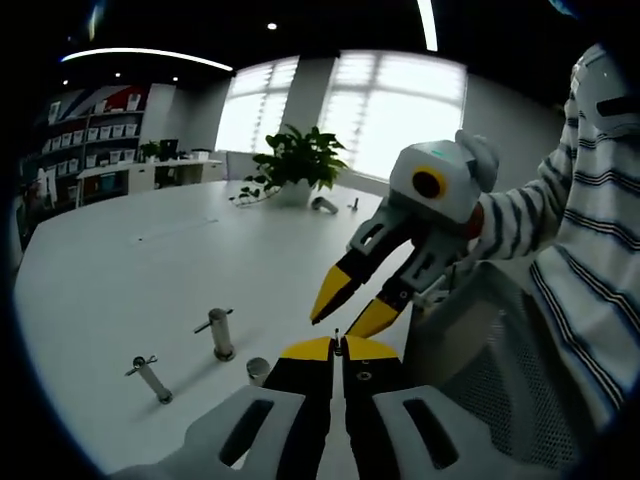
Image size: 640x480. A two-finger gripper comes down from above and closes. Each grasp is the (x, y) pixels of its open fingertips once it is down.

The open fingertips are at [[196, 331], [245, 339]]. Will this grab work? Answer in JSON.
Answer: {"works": false, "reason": "blocked"}

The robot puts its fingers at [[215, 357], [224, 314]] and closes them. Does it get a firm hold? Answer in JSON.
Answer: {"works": true}

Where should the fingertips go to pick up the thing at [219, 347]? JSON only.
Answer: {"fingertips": [[212, 351], [230, 320]]}

